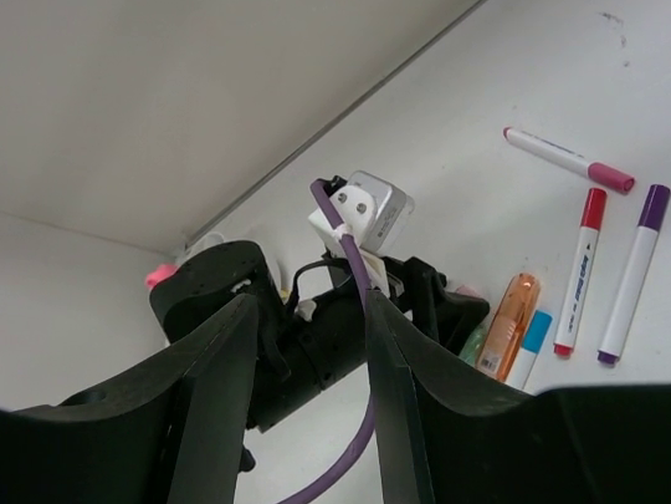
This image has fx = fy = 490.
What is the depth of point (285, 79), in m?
0.647
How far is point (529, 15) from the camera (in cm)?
45.8
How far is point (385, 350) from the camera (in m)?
0.097
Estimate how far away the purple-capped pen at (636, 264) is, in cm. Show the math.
True size ≈ 12.2 cm
Endpoints: (606, 363), (661, 186)
Apparent size = √((661 - 606)² + (363 - 186)²) = 185 px
Distance = focal length × true size / apparent size = 490 × 12.2 / 185 = 32.3 cm
